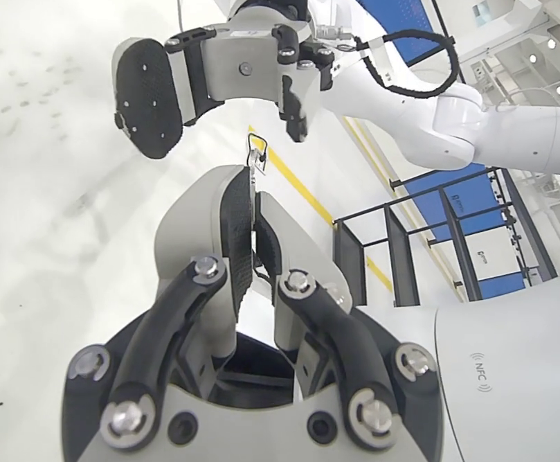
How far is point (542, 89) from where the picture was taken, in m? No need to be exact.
around 5.06 meters
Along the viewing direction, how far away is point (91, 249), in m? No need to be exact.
around 0.24 meters
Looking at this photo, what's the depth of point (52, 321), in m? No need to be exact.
around 0.21 meters
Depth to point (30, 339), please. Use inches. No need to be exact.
around 8 inches
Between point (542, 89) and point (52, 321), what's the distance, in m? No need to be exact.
around 6.89 meters
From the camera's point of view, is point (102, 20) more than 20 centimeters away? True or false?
true
